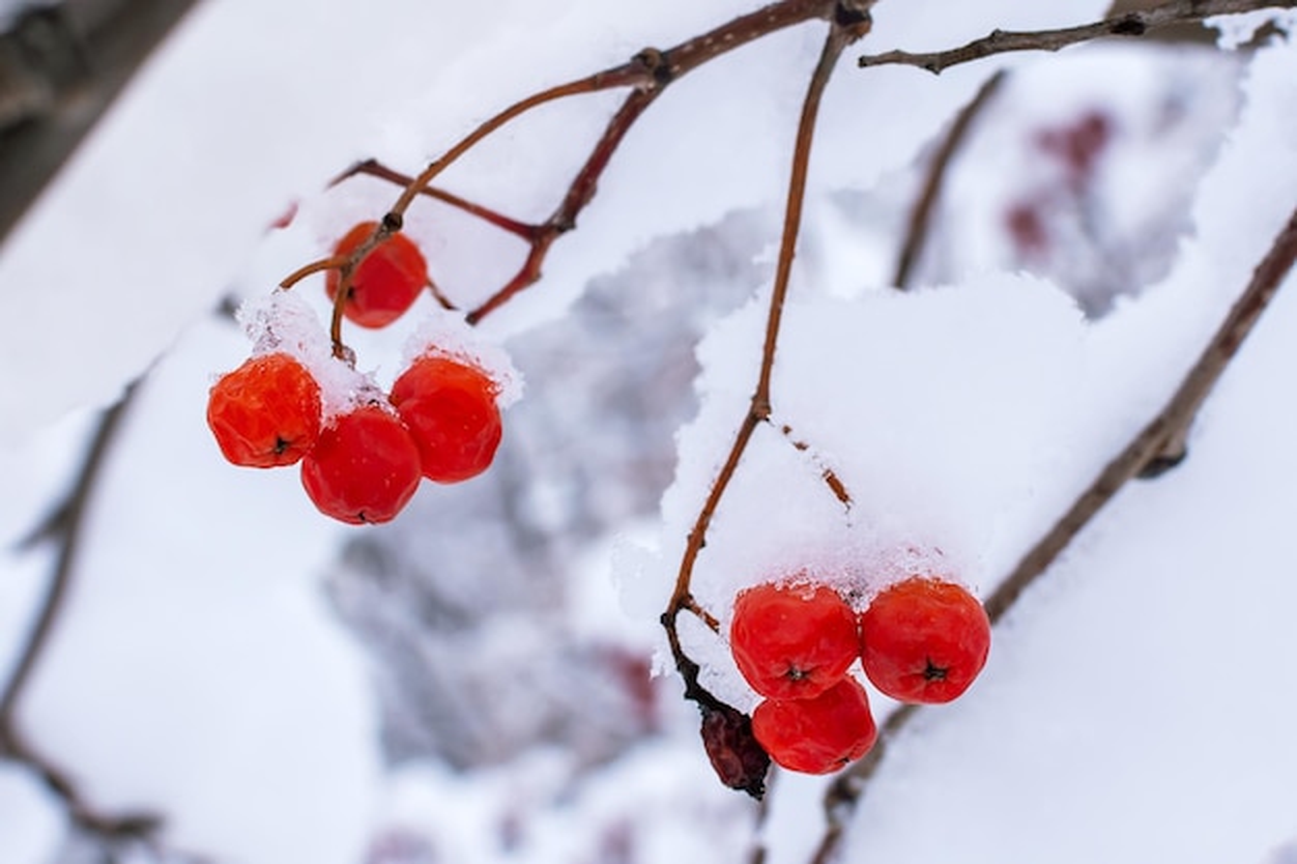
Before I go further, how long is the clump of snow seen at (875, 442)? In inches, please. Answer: Around 1.6 inches, longest side.
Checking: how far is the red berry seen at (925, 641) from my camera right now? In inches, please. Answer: I'd estimate 4.9 inches.
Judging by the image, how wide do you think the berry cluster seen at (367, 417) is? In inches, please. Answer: Best guess: 0.8 inches.
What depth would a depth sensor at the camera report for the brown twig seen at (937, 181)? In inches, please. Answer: The depth is 8.0 inches.
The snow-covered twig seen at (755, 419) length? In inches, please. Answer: Maybe 2.2 inches.
